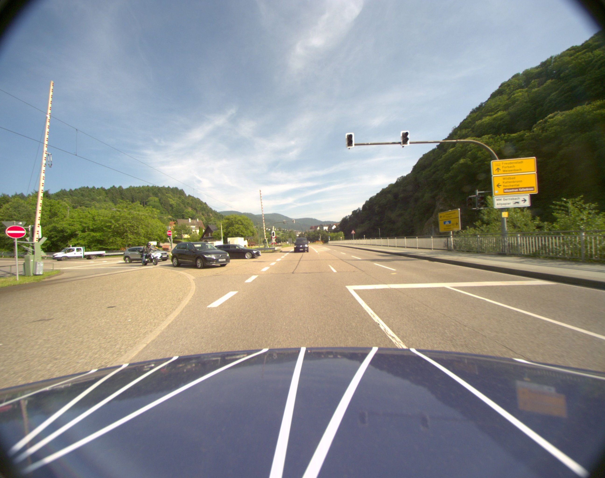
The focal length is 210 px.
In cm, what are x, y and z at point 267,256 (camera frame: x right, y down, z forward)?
(-395, 165, 2302)

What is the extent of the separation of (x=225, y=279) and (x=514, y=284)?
36.7 feet

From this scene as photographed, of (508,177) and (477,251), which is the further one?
(477,251)

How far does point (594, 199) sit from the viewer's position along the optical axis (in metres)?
51.1

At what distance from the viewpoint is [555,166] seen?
57.6 metres

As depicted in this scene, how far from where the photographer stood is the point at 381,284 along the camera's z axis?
8265 mm

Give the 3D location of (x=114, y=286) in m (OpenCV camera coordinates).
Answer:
(-7.63, 1.81, 8.54)

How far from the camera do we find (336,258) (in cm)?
2084

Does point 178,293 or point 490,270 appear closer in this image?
point 178,293

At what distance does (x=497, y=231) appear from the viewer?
13222 mm

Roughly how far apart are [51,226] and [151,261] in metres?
53.0

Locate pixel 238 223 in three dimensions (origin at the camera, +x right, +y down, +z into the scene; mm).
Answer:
(-22316, -5952, 72817)

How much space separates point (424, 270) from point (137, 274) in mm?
15651

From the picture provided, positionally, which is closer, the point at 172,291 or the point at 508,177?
the point at 172,291

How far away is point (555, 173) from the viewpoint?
188 ft

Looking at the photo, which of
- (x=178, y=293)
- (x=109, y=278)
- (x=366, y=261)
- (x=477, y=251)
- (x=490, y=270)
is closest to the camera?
(x=178, y=293)

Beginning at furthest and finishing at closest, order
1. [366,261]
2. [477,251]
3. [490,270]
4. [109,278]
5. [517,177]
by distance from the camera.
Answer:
[366,261] → [477,251] → [517,177] → [109,278] → [490,270]

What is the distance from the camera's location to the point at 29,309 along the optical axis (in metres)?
5.73

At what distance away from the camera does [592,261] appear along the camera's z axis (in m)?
8.01

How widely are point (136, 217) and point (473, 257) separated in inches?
2203

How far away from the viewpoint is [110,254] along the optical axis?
43352 millimetres

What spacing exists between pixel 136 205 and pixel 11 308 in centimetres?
5275

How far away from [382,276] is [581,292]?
5.68 meters
